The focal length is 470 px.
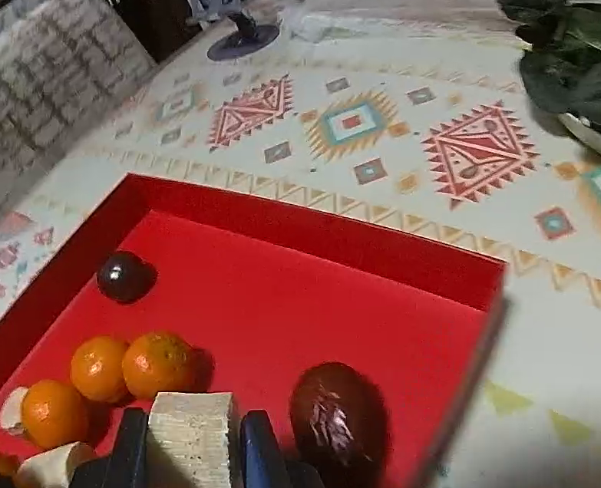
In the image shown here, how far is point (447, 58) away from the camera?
348 mm

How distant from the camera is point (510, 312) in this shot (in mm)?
195

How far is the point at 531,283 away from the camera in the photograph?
7.93 inches

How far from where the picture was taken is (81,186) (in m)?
0.370

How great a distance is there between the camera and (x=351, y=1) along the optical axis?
1.368 ft

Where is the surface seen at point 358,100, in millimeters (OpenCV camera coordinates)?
(45, -105, 336)

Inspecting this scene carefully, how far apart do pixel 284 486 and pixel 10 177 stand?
0.628 metres

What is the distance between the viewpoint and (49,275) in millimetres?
252

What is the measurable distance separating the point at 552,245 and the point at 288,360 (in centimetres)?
14.2

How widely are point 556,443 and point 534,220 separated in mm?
114

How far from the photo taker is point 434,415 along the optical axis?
0.171 meters

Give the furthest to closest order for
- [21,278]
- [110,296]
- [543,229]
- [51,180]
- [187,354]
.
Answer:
[51,180] > [21,278] > [110,296] > [543,229] > [187,354]

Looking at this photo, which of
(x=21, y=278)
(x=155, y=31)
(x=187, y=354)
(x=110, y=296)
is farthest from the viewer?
(x=155, y=31)

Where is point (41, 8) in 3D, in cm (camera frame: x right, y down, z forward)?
(-35.7, -36.8, 56.3)

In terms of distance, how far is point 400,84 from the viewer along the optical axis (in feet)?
1.107

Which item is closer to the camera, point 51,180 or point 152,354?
point 152,354

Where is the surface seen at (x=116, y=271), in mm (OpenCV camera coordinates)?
(-101, 14, 246)

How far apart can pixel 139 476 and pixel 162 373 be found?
0.338 ft

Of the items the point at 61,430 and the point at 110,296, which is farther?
the point at 110,296

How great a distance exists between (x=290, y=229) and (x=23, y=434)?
0.176 m

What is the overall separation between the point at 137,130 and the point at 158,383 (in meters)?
0.295

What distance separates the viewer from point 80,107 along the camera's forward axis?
0.625m

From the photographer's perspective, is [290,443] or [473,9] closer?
[290,443]
